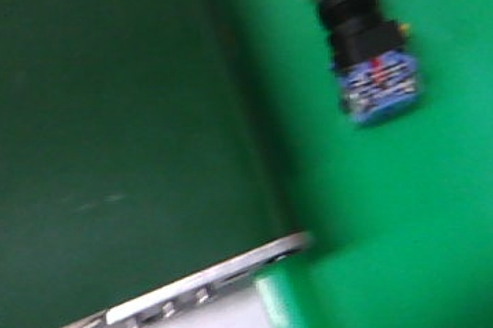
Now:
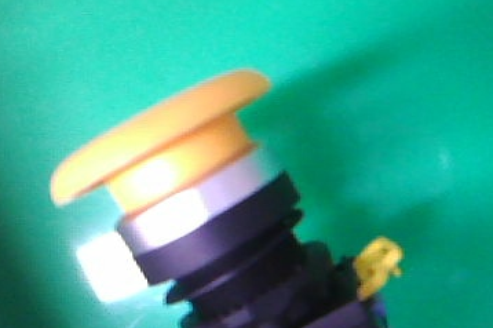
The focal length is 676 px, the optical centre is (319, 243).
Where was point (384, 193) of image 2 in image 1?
[401, 4]
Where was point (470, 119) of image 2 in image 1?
out of view
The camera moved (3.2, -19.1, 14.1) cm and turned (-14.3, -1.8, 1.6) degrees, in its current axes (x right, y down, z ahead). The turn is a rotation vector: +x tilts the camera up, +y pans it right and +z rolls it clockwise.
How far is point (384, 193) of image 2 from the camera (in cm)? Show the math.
Match in image 1: (401, 4)
Lens distortion: small
Corrected for the turn = (401, 4) rotated by (14.3, 1.8, -1.6) degrees = (425, -214)
Disparity in y = -214 − 193 = -407 px
Pixels from centre = -214 − 243 = -457 px
Depth = (focal length × move down − pixels from centre × move ahead) / disparity = (676 × (-19.1) − (-457) × 14.1) / (-407) = (-12911.6 − (-6443.7)) / (-407) = -6467.9 / (-407) = 15.9 cm
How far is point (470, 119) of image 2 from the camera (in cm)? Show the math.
Match in image 1: out of view, so can't triangulate
Depth ≈ 15.7 cm
